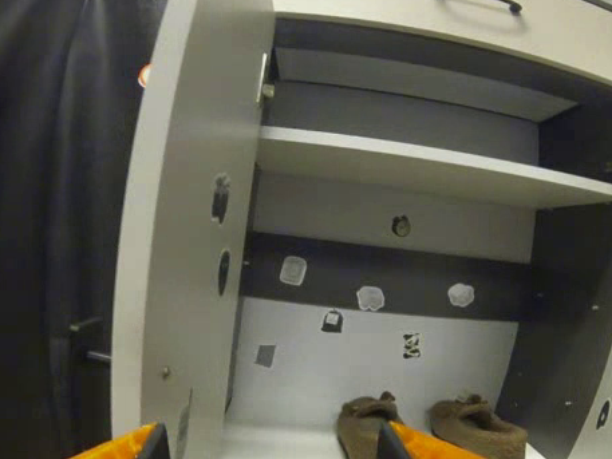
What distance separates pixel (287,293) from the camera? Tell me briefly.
69.4 cm, roughly.
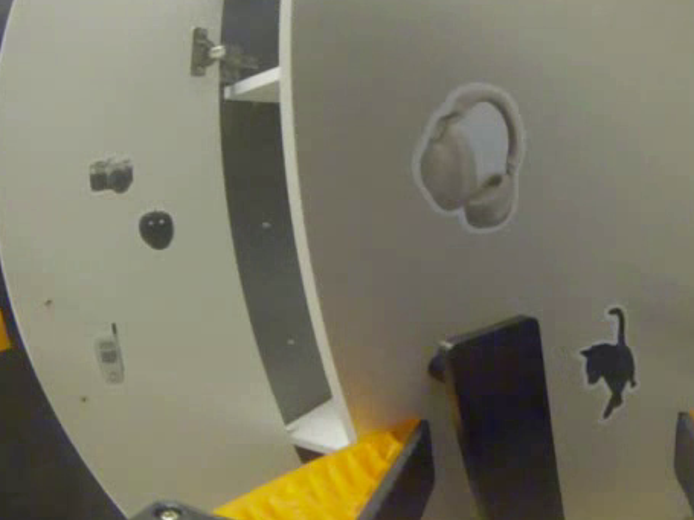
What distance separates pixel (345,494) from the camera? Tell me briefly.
10.9 cm, roughly.
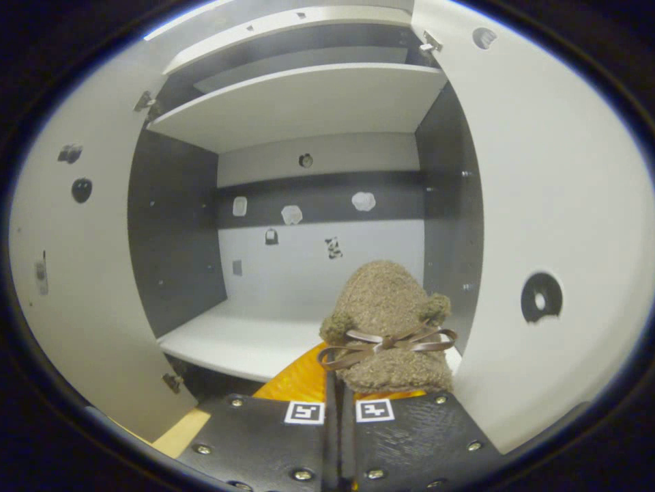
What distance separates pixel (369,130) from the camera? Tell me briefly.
41.8 cm, roughly.
